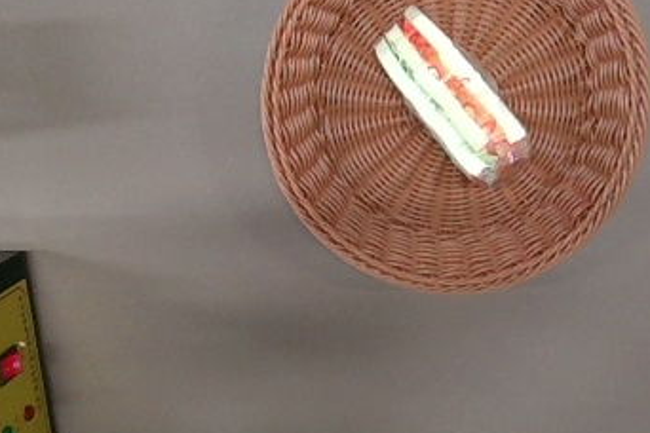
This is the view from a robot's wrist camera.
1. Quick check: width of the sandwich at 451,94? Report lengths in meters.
Maybe 0.052 m.
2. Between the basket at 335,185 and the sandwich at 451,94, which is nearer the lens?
The sandwich, it seems.
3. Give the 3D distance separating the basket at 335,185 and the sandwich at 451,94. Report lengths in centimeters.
Estimated: 14.5 cm.
